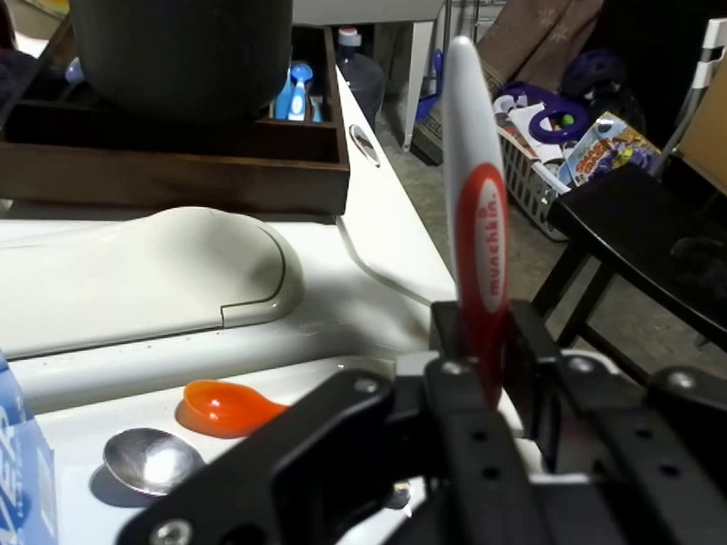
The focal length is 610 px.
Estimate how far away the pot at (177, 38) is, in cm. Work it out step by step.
Real span ≈ 17.8 cm
Edges: (76, 44), (291, 44)
Span in the image = 291 - 76 = 215 px
Distance = focal length × real span / span in the image = 610 × 17.8 / 215 = 50.5 cm
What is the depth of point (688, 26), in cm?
187.1
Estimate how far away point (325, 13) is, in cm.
187.9
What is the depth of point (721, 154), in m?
1.659
